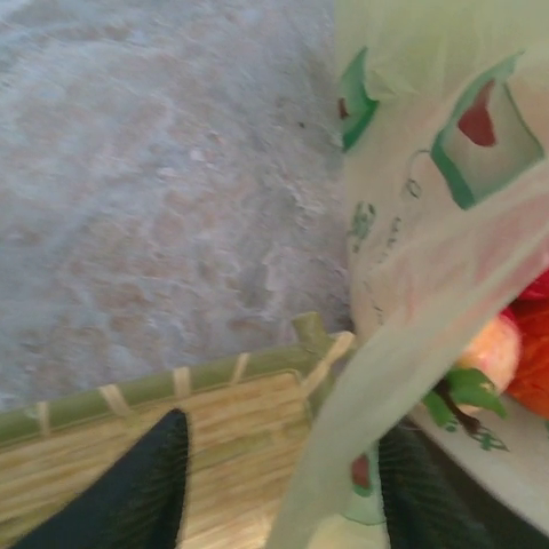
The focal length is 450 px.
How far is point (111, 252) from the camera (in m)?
0.16
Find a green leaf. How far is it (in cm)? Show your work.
Location: (470, 388)
Opposite edges: (473, 404), (482, 373)
Apparent size = √((482 − 473)² + (404 − 373)²) = 32 px
Physical size ≈ 1.1 cm
Depth = focal length × physical size ÷ apparent size = 450 × 1.1 ÷ 32 = 15.5 cm
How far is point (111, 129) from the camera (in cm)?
17.4
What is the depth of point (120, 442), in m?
0.13
